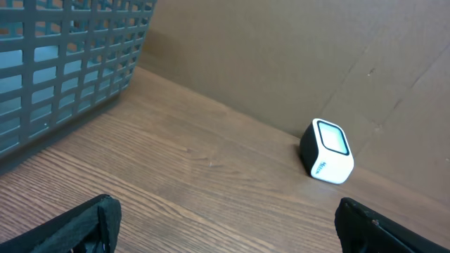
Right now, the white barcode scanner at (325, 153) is 16.6 inches from the gripper tips.
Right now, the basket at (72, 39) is 9.4 inches from the gripper tips.
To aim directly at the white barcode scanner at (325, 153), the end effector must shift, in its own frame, down.
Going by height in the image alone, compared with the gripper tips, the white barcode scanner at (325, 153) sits higher.
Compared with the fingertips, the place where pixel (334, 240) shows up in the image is lower.
